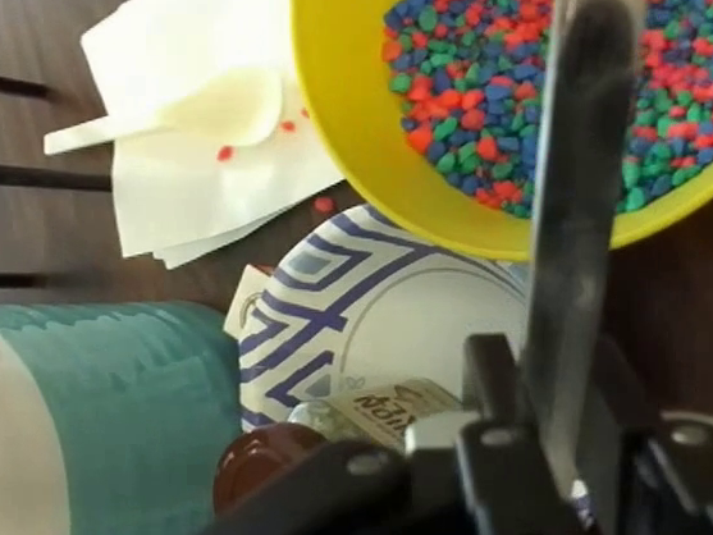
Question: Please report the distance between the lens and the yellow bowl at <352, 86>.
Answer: around 0.330 m

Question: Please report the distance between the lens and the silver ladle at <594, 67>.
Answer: around 0.122 m

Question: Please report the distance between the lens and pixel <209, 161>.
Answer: around 0.413 m

